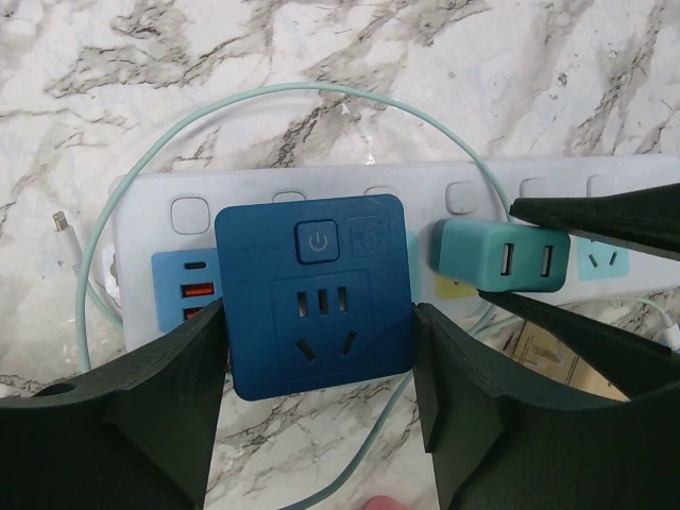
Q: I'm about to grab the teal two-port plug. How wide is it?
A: Close to 1.0 inches.
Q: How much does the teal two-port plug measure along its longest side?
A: 2.3 inches, roughly.
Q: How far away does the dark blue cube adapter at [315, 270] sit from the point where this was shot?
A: Looks like 5.0 inches.
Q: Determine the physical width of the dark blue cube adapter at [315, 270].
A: roughly 2.2 inches
